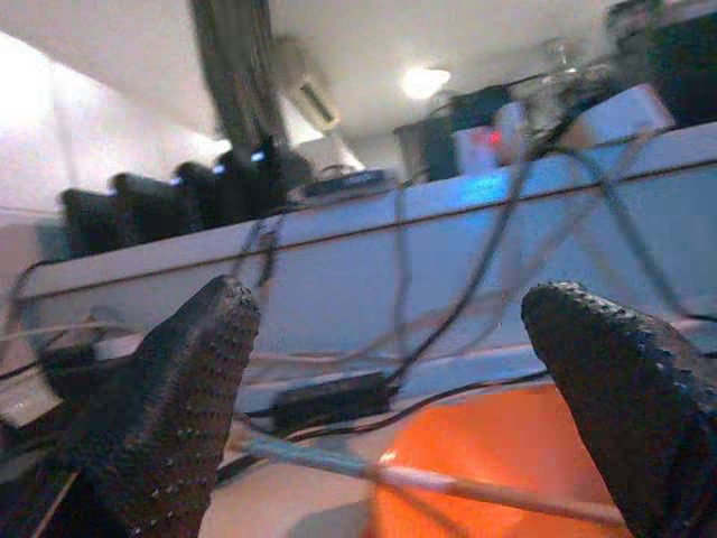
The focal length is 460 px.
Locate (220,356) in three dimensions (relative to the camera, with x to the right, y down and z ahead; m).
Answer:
(-0.025, 0.015, 0.080)

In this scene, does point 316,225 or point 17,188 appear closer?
point 316,225

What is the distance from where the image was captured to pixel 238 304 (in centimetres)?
9.3

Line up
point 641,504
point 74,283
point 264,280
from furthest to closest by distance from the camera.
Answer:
1. point 74,283
2. point 264,280
3. point 641,504

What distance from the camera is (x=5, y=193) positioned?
2.062 ft

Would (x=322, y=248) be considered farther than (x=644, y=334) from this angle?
Yes

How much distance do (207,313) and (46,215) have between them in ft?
2.50

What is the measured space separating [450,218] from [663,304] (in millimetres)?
238

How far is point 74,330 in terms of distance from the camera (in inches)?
22.73

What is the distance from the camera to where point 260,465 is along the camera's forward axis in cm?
41.6

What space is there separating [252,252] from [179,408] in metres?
0.48

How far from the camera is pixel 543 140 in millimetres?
483

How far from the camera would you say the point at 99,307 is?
60.1cm

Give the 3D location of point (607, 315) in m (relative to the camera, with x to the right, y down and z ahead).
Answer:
(0.042, 0.007, 0.077)

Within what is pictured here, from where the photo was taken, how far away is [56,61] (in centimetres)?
77.0

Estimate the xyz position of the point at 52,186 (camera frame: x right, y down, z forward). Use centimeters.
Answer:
(-48.9, -13.7, 70.8)

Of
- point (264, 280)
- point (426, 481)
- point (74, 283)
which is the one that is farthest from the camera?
point (74, 283)

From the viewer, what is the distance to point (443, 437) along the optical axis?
0.883 feet

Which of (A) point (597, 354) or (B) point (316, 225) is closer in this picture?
(A) point (597, 354)

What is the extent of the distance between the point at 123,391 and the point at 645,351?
0.07 metres

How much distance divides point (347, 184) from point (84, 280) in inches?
14.90

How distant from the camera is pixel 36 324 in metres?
0.61

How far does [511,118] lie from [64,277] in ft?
1.93
